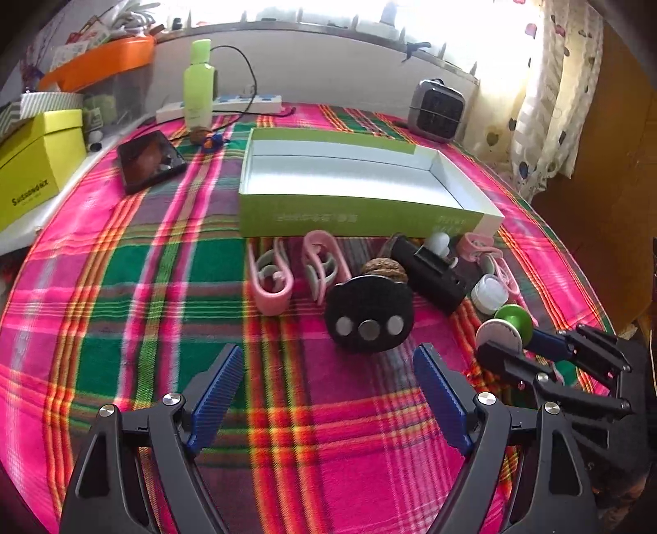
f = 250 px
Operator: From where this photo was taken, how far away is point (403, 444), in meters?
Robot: 0.103 m.
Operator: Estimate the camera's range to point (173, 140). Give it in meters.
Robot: 0.274 m.
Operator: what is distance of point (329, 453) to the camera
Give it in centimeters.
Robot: 9.7 cm.
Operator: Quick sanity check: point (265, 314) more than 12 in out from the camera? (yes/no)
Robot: No.
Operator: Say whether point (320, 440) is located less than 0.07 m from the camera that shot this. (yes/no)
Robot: No.
